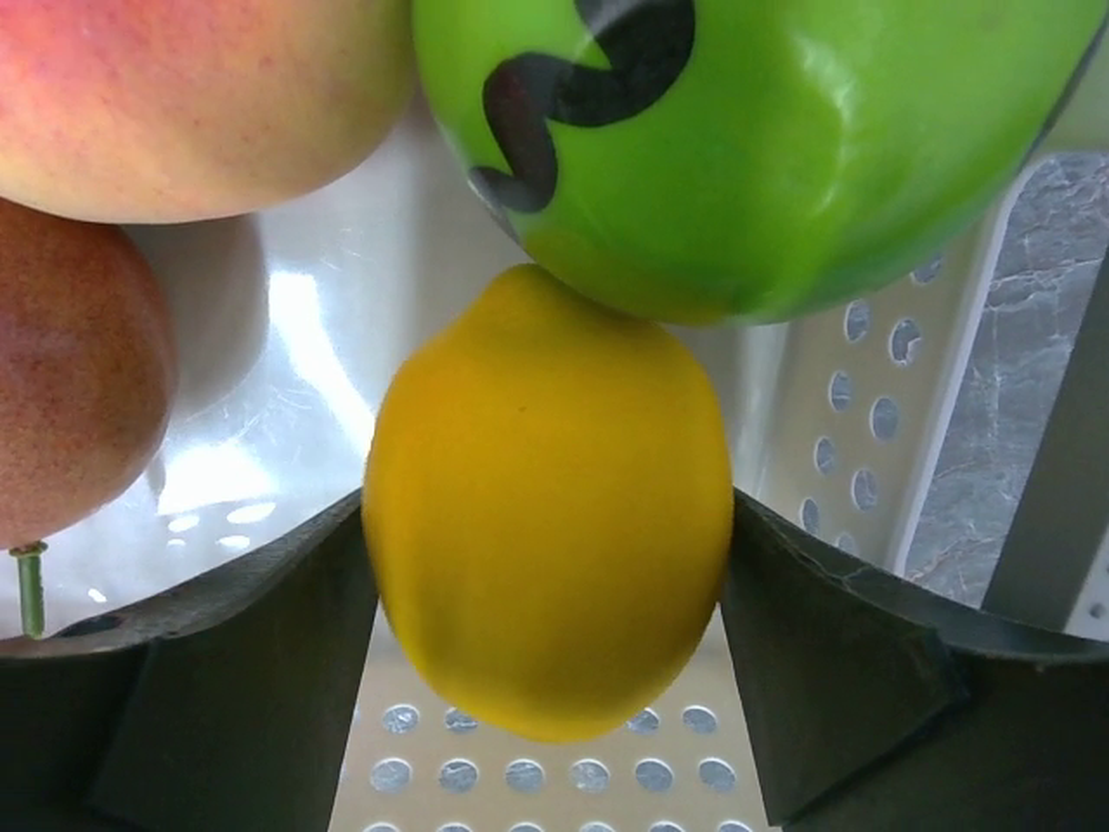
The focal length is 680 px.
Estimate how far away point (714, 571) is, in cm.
11.1
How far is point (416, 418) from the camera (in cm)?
10.4
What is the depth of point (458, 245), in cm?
14.6
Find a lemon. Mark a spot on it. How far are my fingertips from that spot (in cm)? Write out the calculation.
Where the fingertips would meet: at (546, 494), depth ≈ 14.9 cm
Lemon: at (548, 503), depth ≈ 9.9 cm
Ahead = object depth - fingertip depth = 9.9 - 14.9 = -5.0 cm
Right of the fingertips ≈ 0.1 cm
Down from the fingertips ≈ -0.4 cm
Total distance = √(ahead² + right² + down²) = √((-5.0)² + 0.1² + (-0.4)²) = 5.0 cm
